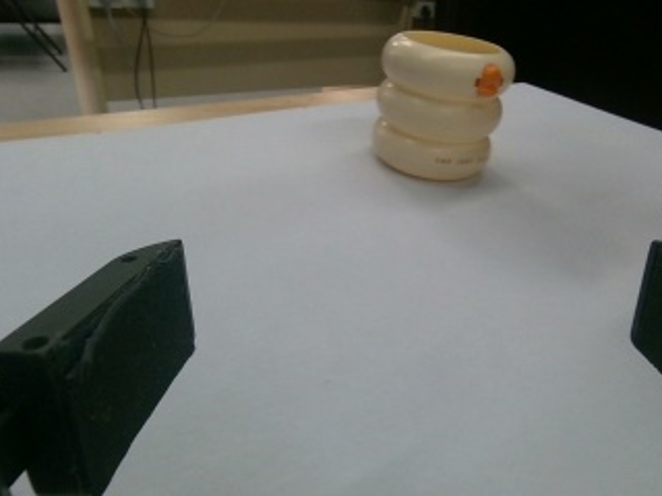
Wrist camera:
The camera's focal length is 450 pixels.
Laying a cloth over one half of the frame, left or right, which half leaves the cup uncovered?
left
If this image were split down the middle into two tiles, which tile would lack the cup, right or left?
left
